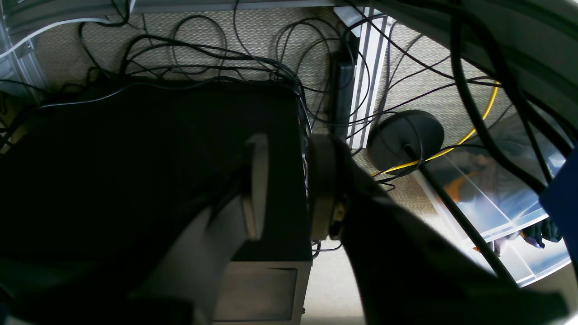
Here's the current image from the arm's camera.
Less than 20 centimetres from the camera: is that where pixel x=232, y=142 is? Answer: No.
